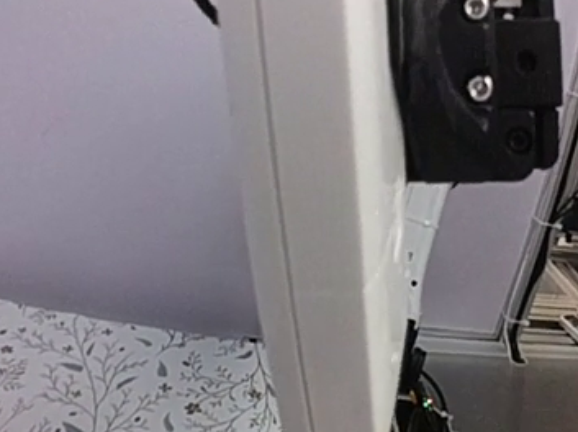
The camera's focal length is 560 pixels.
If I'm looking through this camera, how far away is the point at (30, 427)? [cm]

Looks like 51.4 cm.

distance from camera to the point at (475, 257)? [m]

The depth is 0.752 m.

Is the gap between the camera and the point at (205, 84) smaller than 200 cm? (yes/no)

Yes

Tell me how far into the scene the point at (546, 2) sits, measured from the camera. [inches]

It's roughly 5.7 in from the lens.

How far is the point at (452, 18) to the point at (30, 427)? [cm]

Just about 56.5 cm.

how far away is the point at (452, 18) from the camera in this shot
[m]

The camera is 0.125 m from the point at (452, 18).

